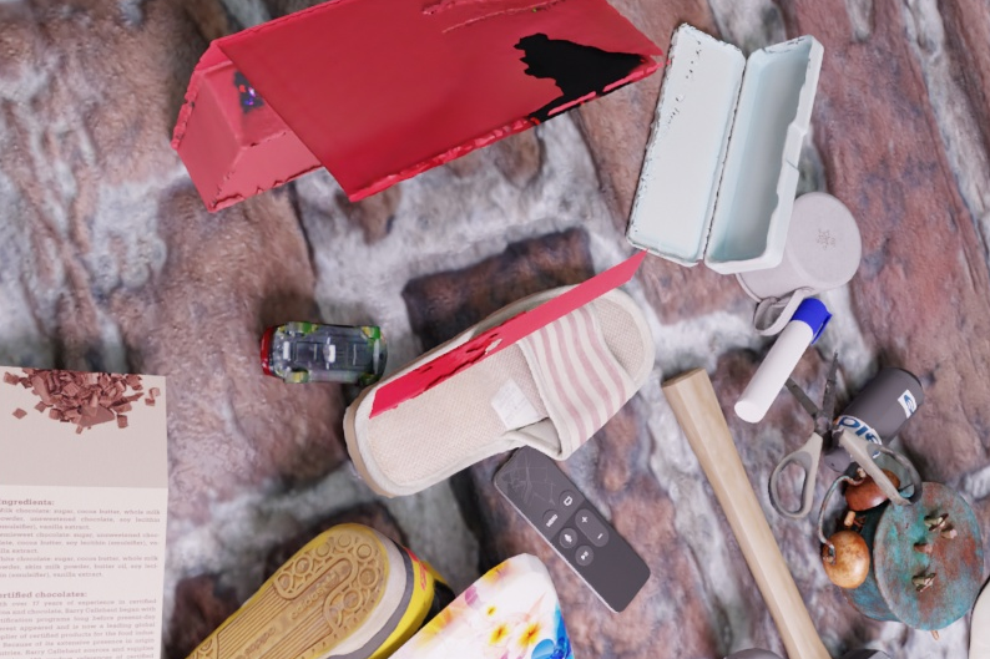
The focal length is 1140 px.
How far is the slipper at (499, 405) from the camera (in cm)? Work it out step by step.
Edge pixels: (364, 482), (644, 315)
True span across the line of sight ≈ 23.2 cm
Span in the image = sqrt((644 - 364)^2 + (482 - 315)^2) = 326 px
Distance = focal length * true span / span in the image = 1140 * 23.2 / 326 = 81.1 cm
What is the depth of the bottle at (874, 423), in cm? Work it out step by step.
Edge pixels: (912, 373), (829, 468)
True span across the line of sight ≈ 10.6 cm
Span in the image = sqrt((912 - 829)^2 + (468 - 373)^2) = 126 px
Distance = focal length * true span / span in the image = 1140 * 10.6 / 126 = 95.9 cm
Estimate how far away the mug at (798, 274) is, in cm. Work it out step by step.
Edge pixels: (847, 208), (755, 327)
True span across the line of sight ≈ 12.3 cm
Span in the image = sqrt((847 - 755)^2 + (327 - 208)^2) = 150 px
Distance = focal length * true span / span in the image = 1140 * 12.3 / 150 = 93.5 cm
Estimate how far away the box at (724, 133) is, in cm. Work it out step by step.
Edge pixels: (770, 45), (722, 273)
True span across the line of sight ≈ 18.5 cm
Span in the image = sqrt((770 - 722)^2 + (273 - 45)^2) = 233 px
Distance = focal length * true span / span in the image = 1140 * 18.5 / 233 = 90.5 cm
